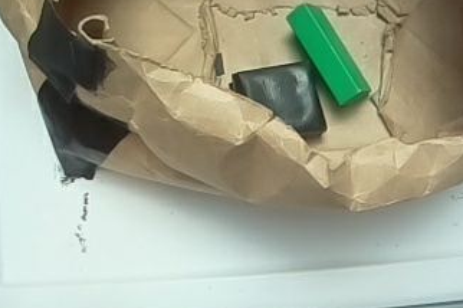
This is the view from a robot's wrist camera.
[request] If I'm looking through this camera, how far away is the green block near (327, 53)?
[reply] The distance between the lens and the green block near (327, 53) is 26.8 centimeters.
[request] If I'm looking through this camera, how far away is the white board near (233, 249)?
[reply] The distance between the lens and the white board near (233, 249) is 28.8 centimeters.
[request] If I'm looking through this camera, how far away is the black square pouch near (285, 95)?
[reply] The distance between the lens and the black square pouch near (285, 95) is 26.8 centimeters.
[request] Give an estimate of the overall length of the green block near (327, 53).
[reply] Along its longest axis, the green block near (327, 53) measures 6.4 centimeters.
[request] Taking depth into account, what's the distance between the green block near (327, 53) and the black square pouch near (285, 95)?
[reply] The Euclidean distance from the green block near (327, 53) to the black square pouch near (285, 95) measures 3.4 centimeters.
